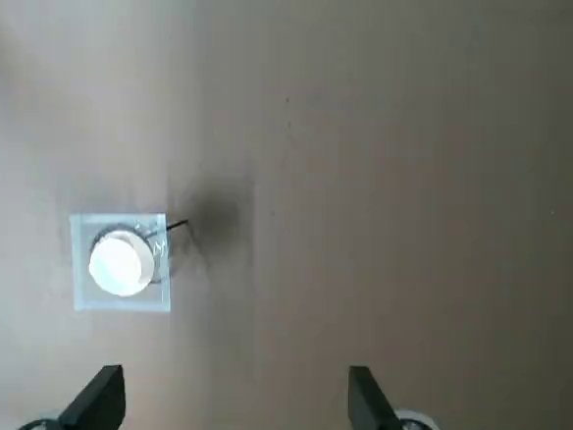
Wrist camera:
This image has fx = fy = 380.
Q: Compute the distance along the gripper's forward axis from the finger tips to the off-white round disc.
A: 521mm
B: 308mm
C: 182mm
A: B
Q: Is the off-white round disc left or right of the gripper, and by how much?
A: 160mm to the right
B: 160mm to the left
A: B
